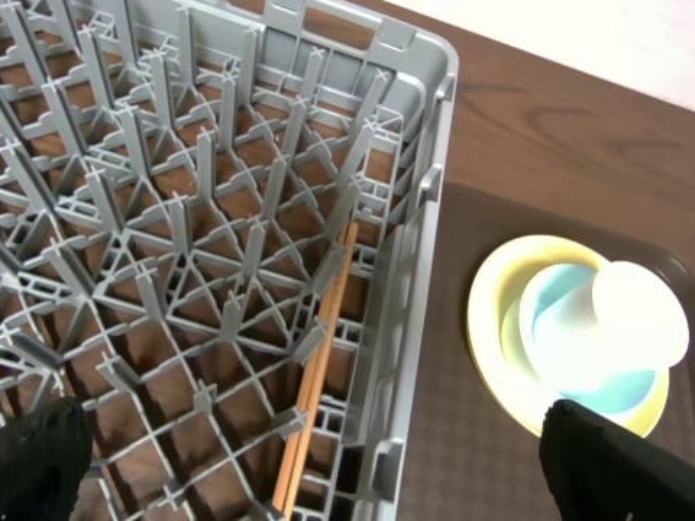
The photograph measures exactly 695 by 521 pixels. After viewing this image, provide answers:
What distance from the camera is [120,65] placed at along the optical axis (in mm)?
398

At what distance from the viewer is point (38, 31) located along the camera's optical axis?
0.401 metres

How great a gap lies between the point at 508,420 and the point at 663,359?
0.115 metres

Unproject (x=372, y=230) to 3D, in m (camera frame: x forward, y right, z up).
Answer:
(0.409, 0.021, 0.026)

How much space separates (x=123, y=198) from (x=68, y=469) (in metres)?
0.306

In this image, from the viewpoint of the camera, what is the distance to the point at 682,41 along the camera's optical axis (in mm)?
532

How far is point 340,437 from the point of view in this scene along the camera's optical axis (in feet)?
1.064

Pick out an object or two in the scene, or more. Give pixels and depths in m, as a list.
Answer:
- plate [485, 313]: 0.399 m
- dish rack [424, 188]: 0.344 m

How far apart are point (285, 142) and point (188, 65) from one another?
110mm

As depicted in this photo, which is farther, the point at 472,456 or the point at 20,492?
the point at 472,456

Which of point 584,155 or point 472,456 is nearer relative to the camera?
point 472,456

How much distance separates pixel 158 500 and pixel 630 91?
658mm

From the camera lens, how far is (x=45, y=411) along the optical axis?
8.3 cm

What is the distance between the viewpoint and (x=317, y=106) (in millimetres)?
447

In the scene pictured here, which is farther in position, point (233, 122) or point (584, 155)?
point (584, 155)

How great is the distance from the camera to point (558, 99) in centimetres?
55.3

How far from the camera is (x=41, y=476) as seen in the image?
0.262 feet

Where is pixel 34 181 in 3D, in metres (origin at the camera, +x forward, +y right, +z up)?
(0.296, -0.209, 0.053)
